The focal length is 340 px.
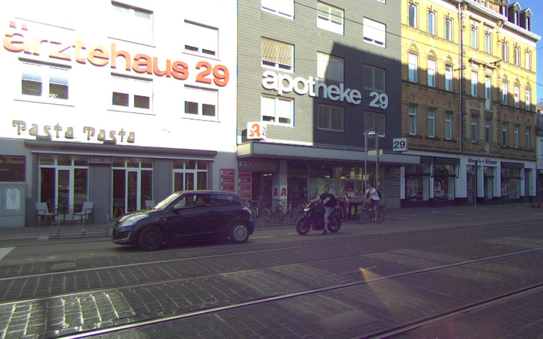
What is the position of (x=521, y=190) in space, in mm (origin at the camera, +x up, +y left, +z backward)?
(-2049, -25224, -35028)

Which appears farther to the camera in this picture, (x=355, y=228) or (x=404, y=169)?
(x=404, y=169)

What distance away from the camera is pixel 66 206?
14.0 metres

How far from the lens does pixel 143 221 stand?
818cm

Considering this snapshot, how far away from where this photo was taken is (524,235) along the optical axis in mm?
9986

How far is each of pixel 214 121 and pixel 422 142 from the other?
17.1 meters

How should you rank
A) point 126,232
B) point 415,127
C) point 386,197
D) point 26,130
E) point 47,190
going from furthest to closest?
point 415,127 > point 386,197 > point 47,190 > point 26,130 > point 126,232

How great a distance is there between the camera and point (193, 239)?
972 cm

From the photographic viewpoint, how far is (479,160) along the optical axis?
3045 centimetres

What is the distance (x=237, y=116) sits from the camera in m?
18.1

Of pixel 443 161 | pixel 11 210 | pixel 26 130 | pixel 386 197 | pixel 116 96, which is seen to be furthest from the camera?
pixel 443 161

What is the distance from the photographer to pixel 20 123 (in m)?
13.0

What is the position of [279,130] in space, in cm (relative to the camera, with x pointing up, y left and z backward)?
(211, -42, -1938)

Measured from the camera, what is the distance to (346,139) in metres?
22.2

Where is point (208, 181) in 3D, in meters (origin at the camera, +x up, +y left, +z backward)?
(-0.58, 3.17, -17.07)

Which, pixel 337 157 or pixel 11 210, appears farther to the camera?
pixel 337 157

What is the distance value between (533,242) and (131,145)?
47.8 ft

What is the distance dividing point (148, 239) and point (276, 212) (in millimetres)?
7300

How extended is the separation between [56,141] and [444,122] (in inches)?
1084

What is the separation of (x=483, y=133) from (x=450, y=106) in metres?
5.31

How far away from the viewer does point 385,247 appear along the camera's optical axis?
7.90 metres

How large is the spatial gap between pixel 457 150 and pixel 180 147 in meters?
23.5
